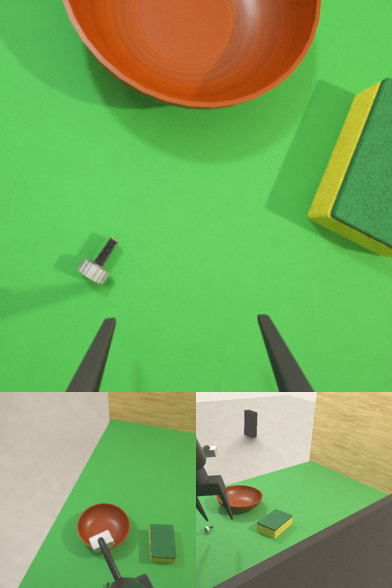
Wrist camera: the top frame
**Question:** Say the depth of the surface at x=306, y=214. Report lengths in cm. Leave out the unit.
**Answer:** 27.4

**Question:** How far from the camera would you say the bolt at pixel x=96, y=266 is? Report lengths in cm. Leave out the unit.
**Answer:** 22.2

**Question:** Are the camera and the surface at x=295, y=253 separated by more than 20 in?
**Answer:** No

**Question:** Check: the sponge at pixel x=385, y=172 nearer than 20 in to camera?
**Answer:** Yes

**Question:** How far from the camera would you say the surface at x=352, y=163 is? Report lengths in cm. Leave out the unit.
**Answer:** 24.7

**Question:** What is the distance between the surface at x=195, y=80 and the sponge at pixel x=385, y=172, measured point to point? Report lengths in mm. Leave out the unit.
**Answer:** 146

